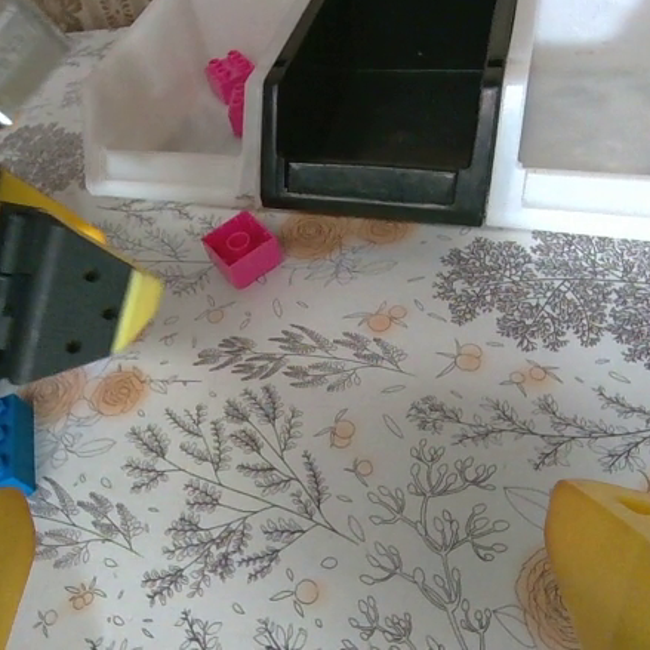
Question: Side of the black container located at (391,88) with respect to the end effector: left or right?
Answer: right

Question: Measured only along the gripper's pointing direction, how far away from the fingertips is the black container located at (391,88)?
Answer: 36.1 centimeters

